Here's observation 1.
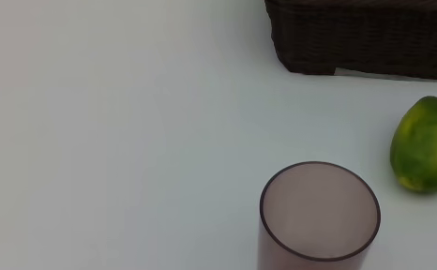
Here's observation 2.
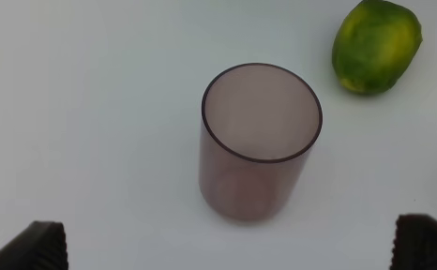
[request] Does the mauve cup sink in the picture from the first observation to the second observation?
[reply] no
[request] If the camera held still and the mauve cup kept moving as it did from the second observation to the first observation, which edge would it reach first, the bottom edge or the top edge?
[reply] the bottom edge
